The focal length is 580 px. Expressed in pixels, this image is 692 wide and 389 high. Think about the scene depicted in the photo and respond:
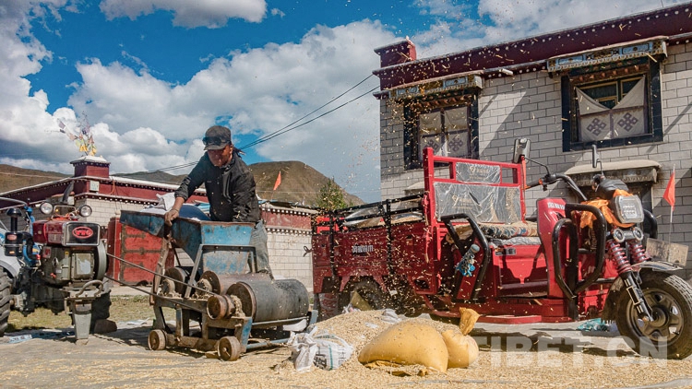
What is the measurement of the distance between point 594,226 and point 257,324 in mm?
3313

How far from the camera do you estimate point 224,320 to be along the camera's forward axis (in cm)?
554

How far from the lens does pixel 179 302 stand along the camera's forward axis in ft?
19.4

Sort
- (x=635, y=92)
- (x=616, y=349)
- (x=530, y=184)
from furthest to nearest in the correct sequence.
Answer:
(x=635, y=92) > (x=530, y=184) > (x=616, y=349)

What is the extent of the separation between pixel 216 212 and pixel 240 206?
0.39 meters

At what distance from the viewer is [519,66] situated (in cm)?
1592

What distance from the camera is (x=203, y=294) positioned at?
5.84m

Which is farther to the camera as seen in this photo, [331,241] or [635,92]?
[635,92]

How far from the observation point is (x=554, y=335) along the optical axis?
22.6ft

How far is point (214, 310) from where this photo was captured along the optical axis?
5.51 meters

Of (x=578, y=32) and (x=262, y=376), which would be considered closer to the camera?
(x=262, y=376)

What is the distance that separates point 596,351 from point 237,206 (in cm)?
397

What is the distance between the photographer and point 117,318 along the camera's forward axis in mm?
10188

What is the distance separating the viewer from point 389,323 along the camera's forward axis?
19.3 ft

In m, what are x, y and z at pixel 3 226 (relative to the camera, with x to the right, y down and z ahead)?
(-5.26, 0.49, 8.95)

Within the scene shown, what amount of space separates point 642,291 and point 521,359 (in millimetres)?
1251

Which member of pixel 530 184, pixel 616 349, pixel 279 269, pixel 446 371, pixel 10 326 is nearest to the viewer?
pixel 446 371

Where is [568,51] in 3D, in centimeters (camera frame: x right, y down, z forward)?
(596, -384, 1560)

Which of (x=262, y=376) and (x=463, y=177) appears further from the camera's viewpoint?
(x=463, y=177)

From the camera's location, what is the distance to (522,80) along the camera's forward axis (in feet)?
52.7

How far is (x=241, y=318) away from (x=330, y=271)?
111 inches

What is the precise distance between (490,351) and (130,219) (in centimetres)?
415

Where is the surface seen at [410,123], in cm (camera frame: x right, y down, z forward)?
(198, -217, 1797)
